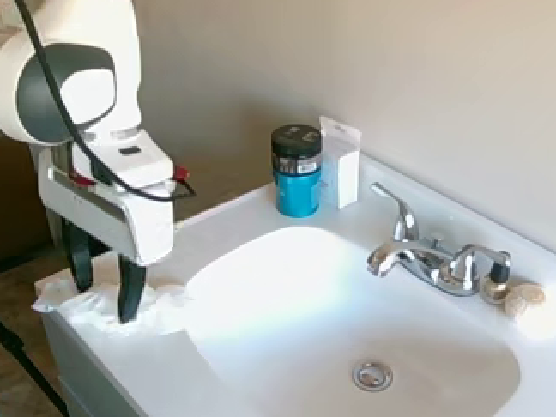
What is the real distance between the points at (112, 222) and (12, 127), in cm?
15.2
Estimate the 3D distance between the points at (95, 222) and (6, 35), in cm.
21.6
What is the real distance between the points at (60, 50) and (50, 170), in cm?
22.7
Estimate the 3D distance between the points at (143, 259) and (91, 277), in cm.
16.3
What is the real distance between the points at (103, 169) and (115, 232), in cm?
7.6
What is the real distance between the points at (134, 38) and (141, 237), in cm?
19.0
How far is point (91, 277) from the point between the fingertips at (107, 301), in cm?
4.2
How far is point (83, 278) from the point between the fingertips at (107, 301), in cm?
4.2
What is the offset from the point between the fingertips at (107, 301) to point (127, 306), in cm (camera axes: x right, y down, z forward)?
3.7, 0.1, -4.1
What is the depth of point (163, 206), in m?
0.664
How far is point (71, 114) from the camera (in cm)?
56.5
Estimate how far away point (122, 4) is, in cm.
62.4
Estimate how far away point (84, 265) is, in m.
0.780
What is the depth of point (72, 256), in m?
0.774
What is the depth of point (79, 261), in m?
0.773
